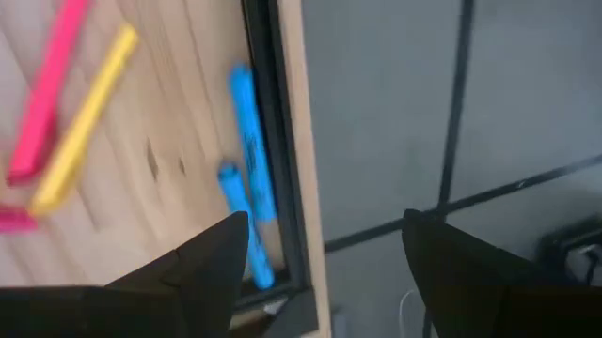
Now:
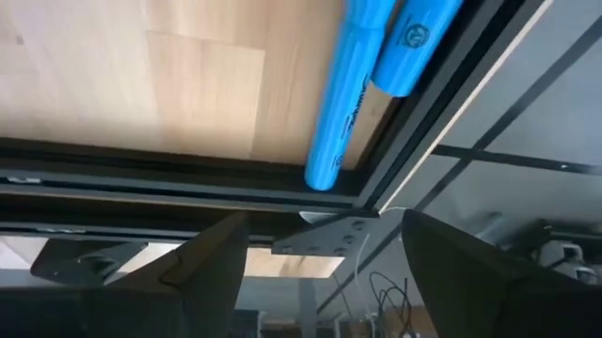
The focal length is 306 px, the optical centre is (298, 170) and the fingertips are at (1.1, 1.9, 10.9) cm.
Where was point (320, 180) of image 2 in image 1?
[264, 281]
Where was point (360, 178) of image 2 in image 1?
[288, 269]
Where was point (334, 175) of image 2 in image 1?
[271, 273]
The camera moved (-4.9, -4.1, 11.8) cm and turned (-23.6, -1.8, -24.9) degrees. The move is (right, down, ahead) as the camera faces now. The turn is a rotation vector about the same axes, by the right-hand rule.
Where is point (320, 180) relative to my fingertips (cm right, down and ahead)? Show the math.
Same point in image 1: (264, 281)
Lens distortion: small
Without the rotation = (264, 281) rotated by (23.6, 1.8, 24.9) degrees = (260, 133)
Parallax in x = 260 - 320 = -60 px
Pixels from centre = 260 - 298 = -38 px
Depth = (focal length · move right - pixels from centre · move ahead) / parallax = (306 · (-4.9) - (-38) · 11.8) / (-60) = (-1499.4 - (-448.4)) / (-60) = -1051 / (-60) = 17.5 cm
Right of the camera = (x - centre x) · depth / focal length = (320 - 298) · 17.5 / 306 = 1.3 cm
Down from the camera = (y - centre y) · depth / focal length = (180 - 170) · 17.5 / 306 = 0.6 cm
From the fingertips = (right, down, depth) - fingertips = (1.3, 0.6, 17.5) - (1.1, 1.9, 10.9) = (0.2, -1.3, 6.6) cm
Between the fingers? no
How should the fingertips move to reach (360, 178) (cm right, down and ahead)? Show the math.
Same point in image 1: (288, 269)
Lens distortion: small
Without the rotation = (288, 269) rotated by (23.6, 1.8, 24.9) degrees = (285, 133)
Parallax in x = 285 - 360 = -75 px
Pixels from centre = 285 - 298 = -13 px
Depth = (focal length · move right - pixels from centre · move ahead) / parallax = (306 · (-4.9) - (-13) · 11.8) / (-75) = (-1499.4 - (-153.4)) / (-75) = -1346 / (-75) = 17.9 cm
Right of the camera = (x - centre x) · depth / focal length = (360 - 298) · 17.9 / 306 = 3.6 cm
Down from the camera = (y - centre y) · depth / focal length = (178 - 170) · 17.9 / 306 = 0.5 cm
From the fingertips = (right, down, depth) - fingertips = (3.6, 0.5, 17.9) - (1.1, 1.9, 10.9) = (2.5, -1.4, 7.0) cm
Between the fingers? no
